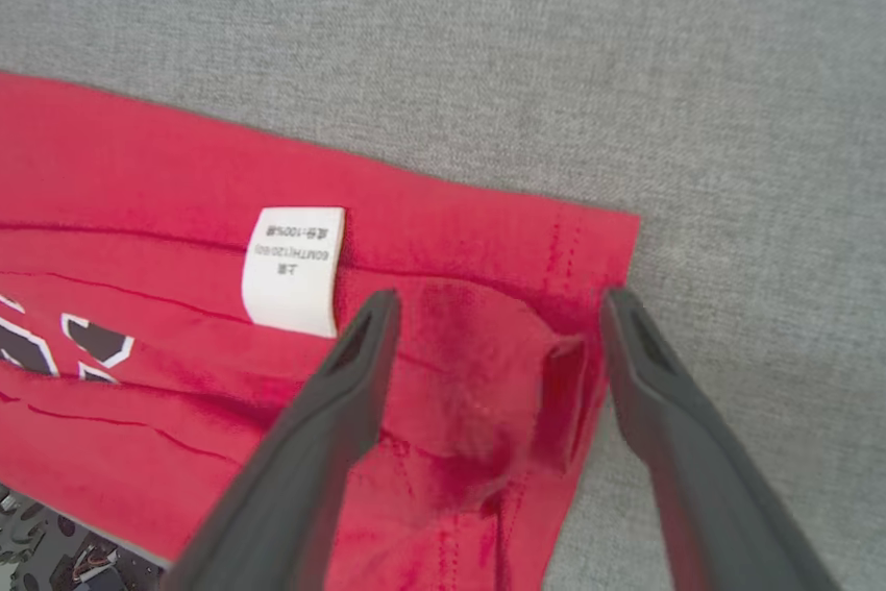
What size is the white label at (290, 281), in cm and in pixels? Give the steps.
True span ≈ 3.0 cm
Edge pixels: (287, 328), (296, 208)
Span in pixels = √((296 − 287)² + (328 − 208)²) = 120 px
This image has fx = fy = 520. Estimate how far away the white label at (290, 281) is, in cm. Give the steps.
Distance from the camera = focal length × true span ÷ span in pixels = 520 × 3.0 ÷ 120 = 13.0 cm
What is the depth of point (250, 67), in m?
0.133
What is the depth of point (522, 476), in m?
0.119
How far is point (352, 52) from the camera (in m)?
0.125
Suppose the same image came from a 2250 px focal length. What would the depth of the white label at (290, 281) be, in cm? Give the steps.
Distance from the camera = focal length × true span ÷ span in pixels = 2250 × 3.0 ÷ 120 = 56.2 cm
